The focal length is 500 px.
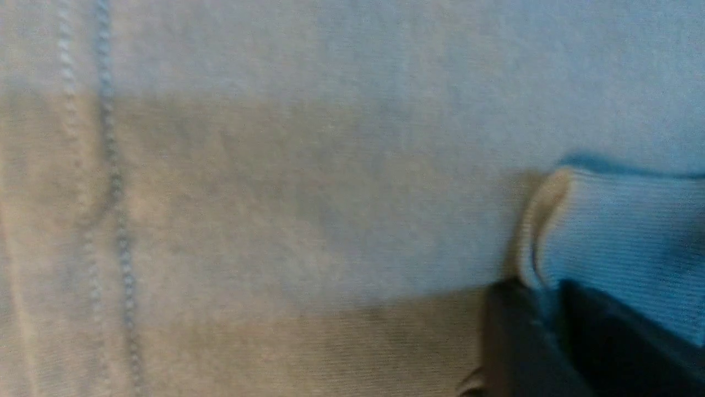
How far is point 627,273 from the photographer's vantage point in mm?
109

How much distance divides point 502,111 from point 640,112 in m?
0.03

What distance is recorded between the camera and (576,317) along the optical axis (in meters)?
0.11

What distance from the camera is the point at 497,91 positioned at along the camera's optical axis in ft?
0.34

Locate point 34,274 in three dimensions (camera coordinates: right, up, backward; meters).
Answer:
(-0.065, -0.014, -0.102)

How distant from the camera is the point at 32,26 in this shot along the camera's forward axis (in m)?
0.09

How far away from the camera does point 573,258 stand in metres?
0.11

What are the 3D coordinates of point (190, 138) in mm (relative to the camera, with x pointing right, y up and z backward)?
(-33, 13, -100)

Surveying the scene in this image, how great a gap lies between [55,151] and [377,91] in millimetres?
64

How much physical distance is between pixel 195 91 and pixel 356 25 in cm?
3.4

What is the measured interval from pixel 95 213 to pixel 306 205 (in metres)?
0.04

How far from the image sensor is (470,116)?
10.6 centimetres

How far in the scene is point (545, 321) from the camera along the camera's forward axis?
0.365ft

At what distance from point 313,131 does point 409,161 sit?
21 mm

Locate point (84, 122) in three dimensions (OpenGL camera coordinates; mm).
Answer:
(-52, 16, -97)

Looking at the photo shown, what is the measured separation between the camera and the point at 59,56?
0.307ft

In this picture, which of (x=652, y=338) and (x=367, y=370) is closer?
(x=652, y=338)

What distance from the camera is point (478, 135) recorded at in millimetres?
107

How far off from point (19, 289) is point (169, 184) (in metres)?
0.04
